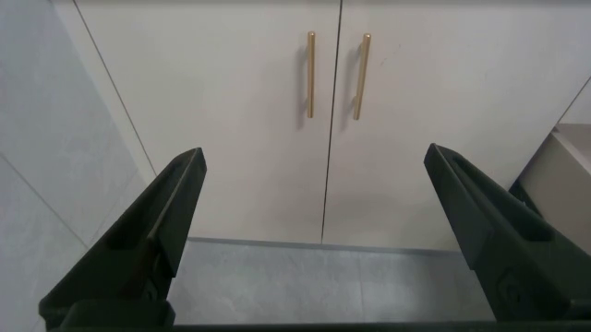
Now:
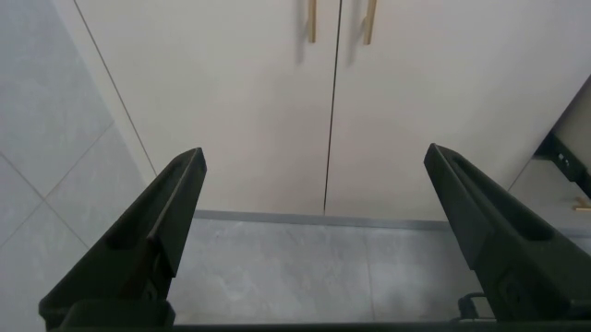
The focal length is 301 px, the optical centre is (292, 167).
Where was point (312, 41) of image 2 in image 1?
[311, 115]
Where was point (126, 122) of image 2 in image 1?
[149, 170]
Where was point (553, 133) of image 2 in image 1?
[519, 179]
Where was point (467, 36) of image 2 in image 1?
[441, 112]
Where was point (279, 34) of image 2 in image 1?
[283, 109]
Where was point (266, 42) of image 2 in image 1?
[272, 114]
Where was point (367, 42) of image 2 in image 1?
[357, 118]
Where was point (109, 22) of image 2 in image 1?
[139, 98]
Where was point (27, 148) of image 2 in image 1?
[73, 207]
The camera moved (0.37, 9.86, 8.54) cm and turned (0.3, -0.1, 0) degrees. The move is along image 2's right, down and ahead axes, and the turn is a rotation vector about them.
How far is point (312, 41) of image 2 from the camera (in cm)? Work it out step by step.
In image 1: (311, 115)
Lens distortion: small
Without the rotation = (311, 115) rotated by (-0.3, 0.1, 0) degrees = (312, 117)
Parallax in y = 117 - 41 = 76 px
Pixels from centre = 117 - 167 = -50 px
Depth = (focal length · move down - pixels from centre · move ahead) / parallax = (301 · 9.86 - (-50) · 8.54) / 76 = (2967.86 - (-427)) / 76 = 3394.86 / 76 = 44.7 cm
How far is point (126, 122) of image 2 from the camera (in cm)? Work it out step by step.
In image 1: (149, 170)
Lens distortion: small
Without the rotation = (149, 170) rotated by (-0.3, 0.1, 0) degrees = (150, 172)
Parallax in y = 172 - 122 = 50 px
Pixels from centre = 172 - 167 = 5 px
Depth = (focal length · move down - pixels from centre · move ahead) / parallax = (301 · 9.86 - 5 · 8.54) / 50 = (2967.86 - 42.7) / 50 = 2925.16 / 50 = 58.5 cm
